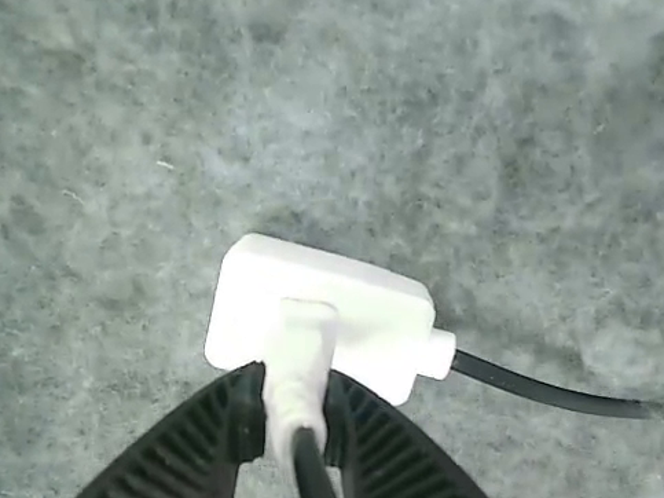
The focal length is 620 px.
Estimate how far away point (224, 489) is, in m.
0.100
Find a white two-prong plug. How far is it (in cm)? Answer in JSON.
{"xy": [300, 358], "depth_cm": 13.1}
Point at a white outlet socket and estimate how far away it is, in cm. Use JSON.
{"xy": [359, 310], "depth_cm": 14.5}
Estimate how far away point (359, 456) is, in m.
0.106
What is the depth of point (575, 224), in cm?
14.8
